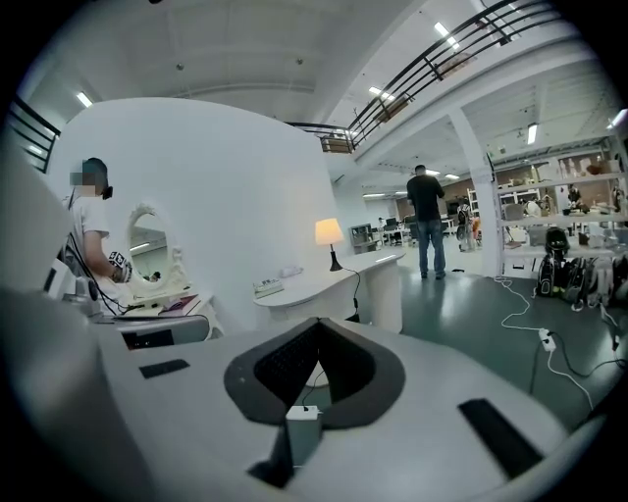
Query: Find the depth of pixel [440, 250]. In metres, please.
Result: 1.82m
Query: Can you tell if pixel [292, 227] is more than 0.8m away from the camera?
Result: yes
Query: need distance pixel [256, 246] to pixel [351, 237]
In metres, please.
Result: 3.62m
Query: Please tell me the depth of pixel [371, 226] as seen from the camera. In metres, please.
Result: 4.52m
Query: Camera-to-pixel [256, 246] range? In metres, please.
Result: 1.15m
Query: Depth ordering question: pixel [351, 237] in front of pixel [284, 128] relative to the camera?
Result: no
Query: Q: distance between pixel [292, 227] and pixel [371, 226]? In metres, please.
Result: 3.81m
